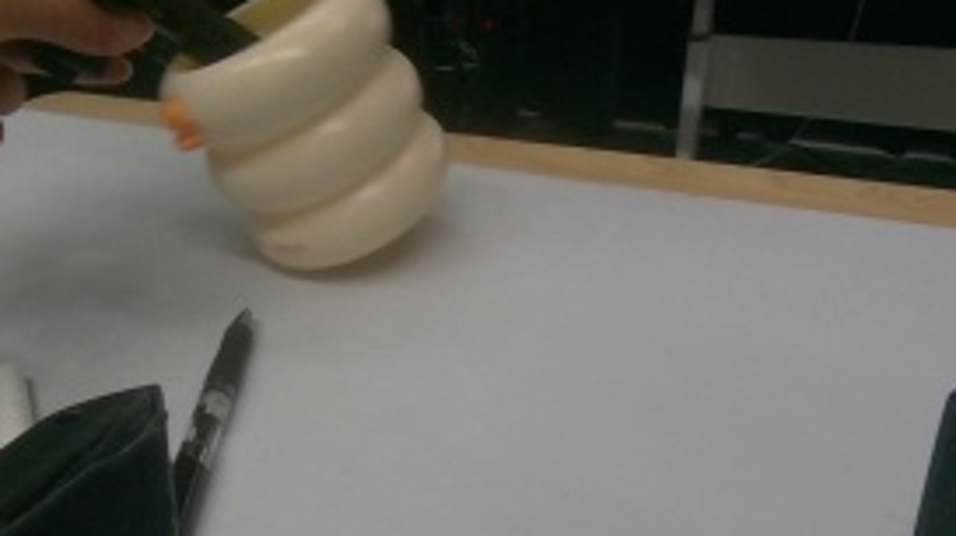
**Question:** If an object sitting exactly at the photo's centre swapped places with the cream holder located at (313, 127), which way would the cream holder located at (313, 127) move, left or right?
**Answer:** right

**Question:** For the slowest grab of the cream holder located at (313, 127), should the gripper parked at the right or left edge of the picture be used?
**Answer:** right

